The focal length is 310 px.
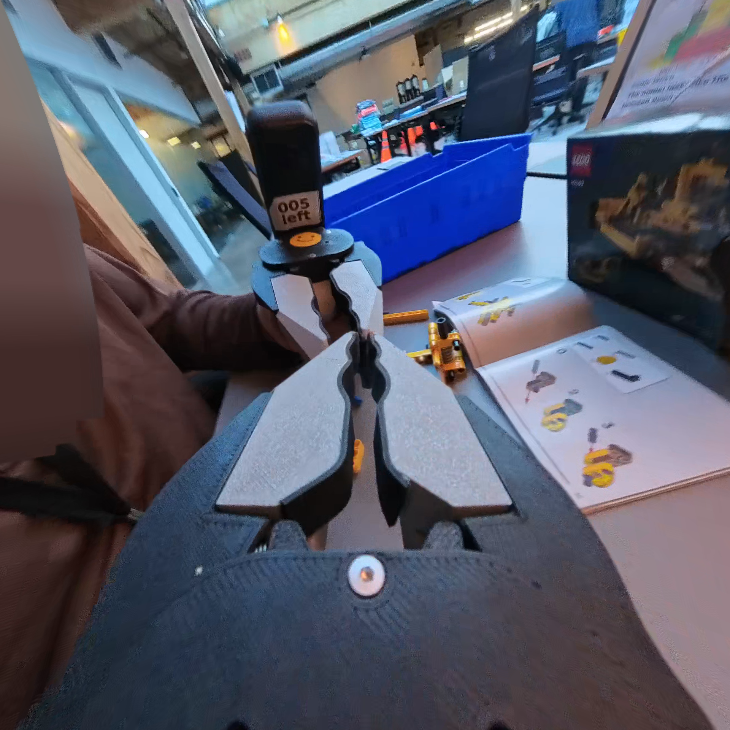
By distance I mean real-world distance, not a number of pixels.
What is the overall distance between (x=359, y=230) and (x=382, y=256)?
5.1cm

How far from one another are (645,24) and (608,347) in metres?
0.28

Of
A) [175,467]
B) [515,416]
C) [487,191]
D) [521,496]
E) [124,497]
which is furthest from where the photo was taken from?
[487,191]

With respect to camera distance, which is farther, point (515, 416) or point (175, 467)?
point (175, 467)

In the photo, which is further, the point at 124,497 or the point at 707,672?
the point at 124,497

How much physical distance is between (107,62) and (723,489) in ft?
20.53

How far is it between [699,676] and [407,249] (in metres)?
0.41

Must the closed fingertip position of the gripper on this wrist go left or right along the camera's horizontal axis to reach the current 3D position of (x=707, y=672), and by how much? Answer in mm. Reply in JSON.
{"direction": "right", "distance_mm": 117}

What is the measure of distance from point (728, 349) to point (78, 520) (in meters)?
0.43

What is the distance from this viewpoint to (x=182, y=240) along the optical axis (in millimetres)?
4168

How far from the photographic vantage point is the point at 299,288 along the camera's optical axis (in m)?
0.20

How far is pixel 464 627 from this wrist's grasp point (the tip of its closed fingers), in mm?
121

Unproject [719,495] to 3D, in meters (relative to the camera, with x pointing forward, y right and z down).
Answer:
(0.139, 0.161, 0.059)

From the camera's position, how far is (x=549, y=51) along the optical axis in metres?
3.41

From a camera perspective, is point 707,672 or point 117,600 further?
point 707,672

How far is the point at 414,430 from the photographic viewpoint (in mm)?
83

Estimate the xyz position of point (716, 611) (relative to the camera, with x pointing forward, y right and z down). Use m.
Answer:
(0.114, 0.131, 0.092)

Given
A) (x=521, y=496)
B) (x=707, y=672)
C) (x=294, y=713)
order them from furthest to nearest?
1. (x=707, y=672)
2. (x=521, y=496)
3. (x=294, y=713)

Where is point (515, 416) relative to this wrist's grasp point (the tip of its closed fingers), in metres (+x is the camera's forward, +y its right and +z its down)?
(0.049, 0.100, 0.048)

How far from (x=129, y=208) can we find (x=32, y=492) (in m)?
4.92

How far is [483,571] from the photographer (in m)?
0.05

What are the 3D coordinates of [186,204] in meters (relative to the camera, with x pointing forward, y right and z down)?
(4.494, -2.614, -2.352)

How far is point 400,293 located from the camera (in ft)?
1.31

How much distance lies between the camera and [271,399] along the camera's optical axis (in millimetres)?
93

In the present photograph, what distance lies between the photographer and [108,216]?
841mm

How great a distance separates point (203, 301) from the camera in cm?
36.5

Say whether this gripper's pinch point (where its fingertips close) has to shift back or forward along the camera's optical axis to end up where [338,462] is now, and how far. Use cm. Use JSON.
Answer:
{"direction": "back", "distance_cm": 7.9}
